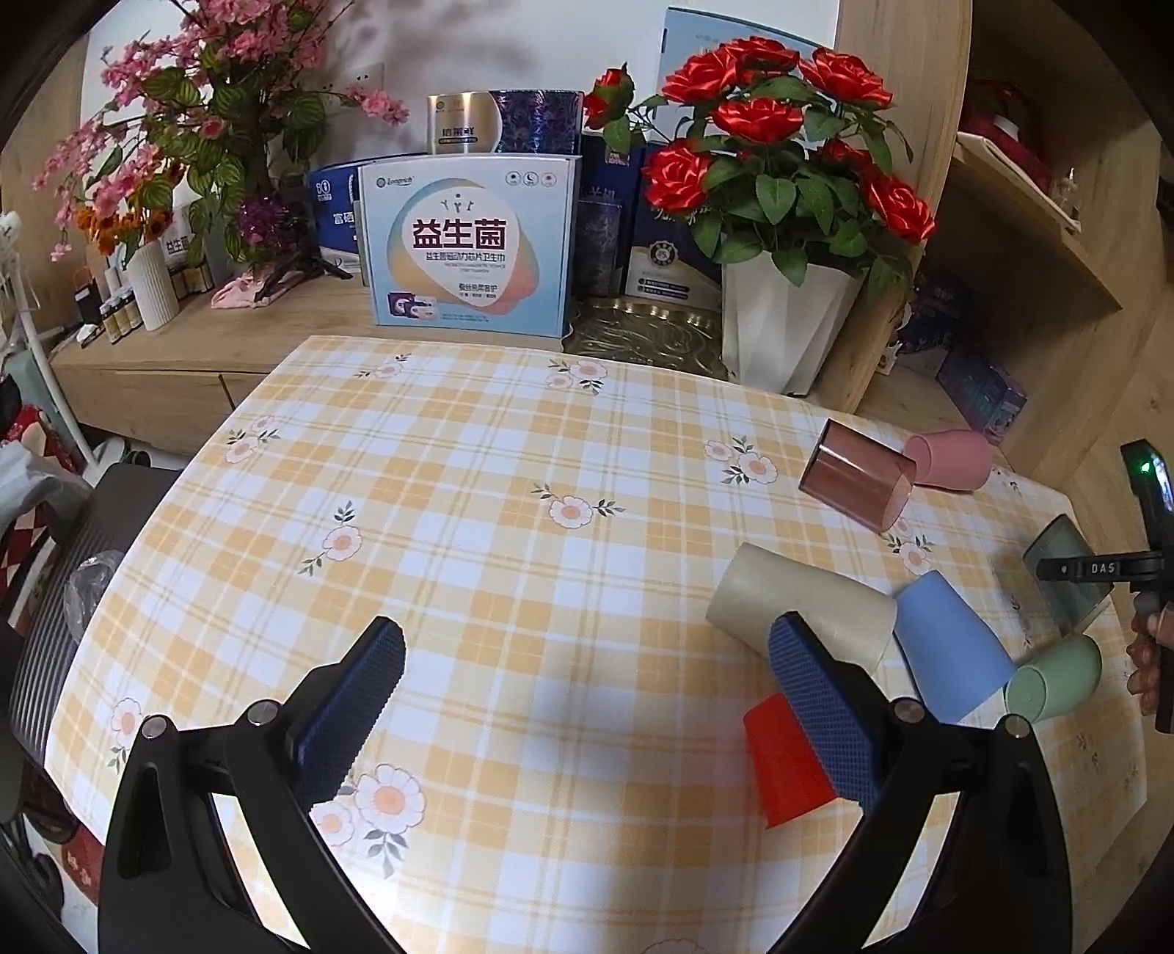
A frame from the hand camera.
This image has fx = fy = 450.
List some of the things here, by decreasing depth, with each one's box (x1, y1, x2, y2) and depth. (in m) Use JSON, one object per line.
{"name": "light blue box", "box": [360, 154, 580, 338], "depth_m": 0.477}
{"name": "white flower pot", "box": [723, 254, 861, 396], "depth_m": 0.441}
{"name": "pink cup", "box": [903, 429, 993, 491], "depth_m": 0.364}
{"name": "red cup", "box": [799, 419, 916, 534], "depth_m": 0.320}
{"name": "beige cup", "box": [707, 544, 897, 675], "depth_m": 0.205}
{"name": "red cup", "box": [743, 693, 836, 829], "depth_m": 0.162}

